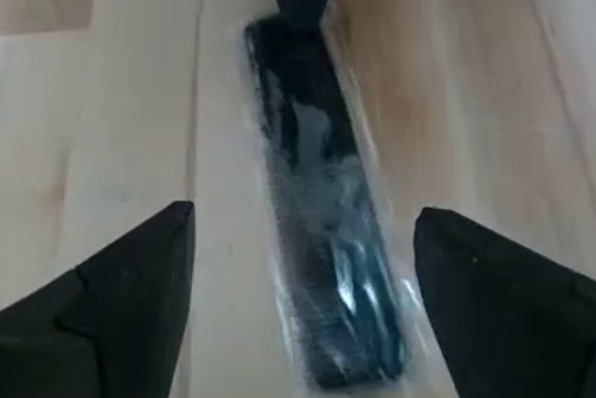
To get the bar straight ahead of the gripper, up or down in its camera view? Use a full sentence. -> In my own camera frame, to point at the bar I have to go down.
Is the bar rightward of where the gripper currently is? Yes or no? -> yes
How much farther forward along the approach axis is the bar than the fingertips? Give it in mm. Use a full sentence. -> The approach depth from the fingertips to the bar is about 48 mm.
